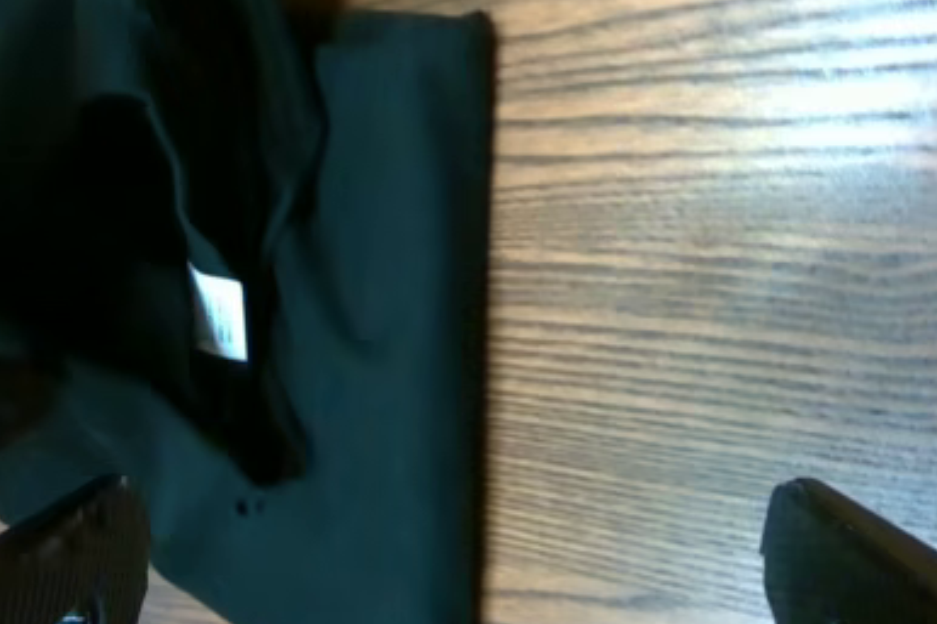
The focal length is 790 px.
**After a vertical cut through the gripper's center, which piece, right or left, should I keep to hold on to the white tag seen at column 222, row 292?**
left

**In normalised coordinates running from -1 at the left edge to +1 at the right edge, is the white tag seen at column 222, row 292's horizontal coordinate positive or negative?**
negative

